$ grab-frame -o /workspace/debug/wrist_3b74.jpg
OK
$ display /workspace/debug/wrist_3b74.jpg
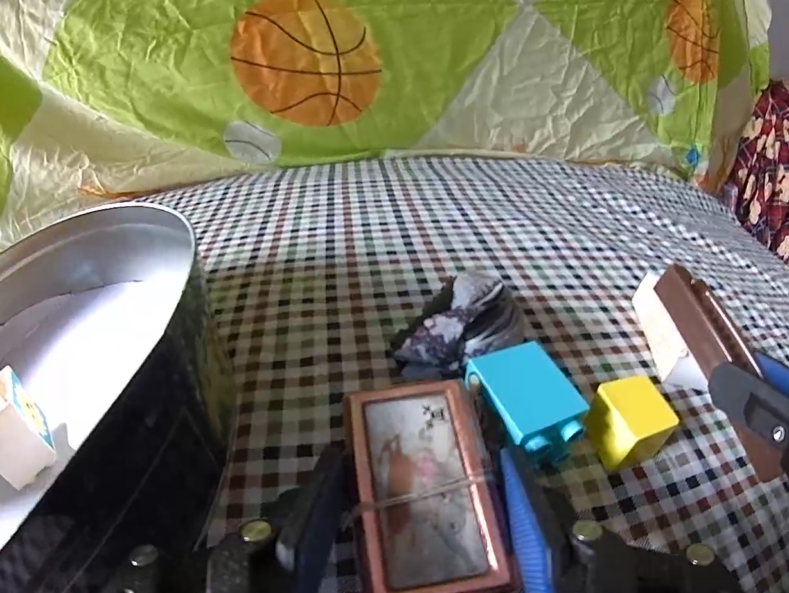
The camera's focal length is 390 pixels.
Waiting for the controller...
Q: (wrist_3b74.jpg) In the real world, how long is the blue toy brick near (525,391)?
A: 4.6 centimeters
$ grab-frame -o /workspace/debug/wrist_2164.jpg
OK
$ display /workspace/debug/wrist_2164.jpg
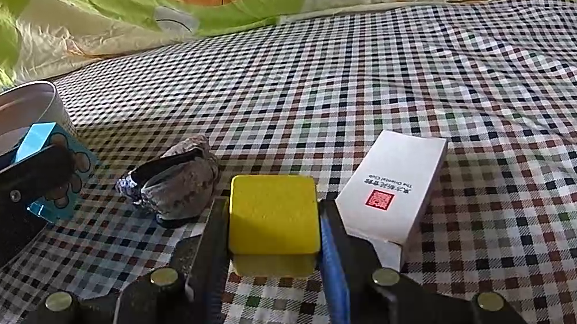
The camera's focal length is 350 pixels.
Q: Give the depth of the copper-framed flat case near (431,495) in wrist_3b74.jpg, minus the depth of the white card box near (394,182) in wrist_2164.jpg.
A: -5.6 centimeters
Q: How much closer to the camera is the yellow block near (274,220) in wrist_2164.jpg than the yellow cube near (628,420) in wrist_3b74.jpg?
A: 2.8 centimeters
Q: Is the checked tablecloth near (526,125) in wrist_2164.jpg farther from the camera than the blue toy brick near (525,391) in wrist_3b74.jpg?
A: yes
